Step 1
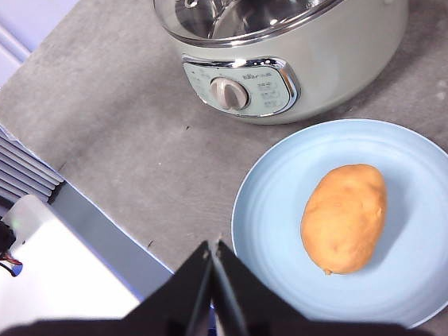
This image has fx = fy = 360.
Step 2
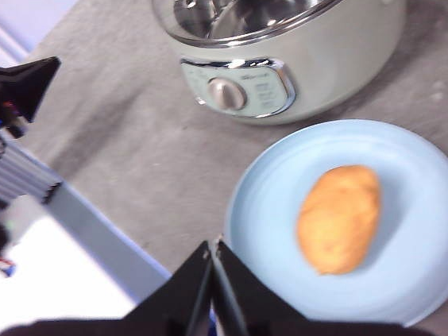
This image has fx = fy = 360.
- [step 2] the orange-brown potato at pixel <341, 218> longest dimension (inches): 3.5
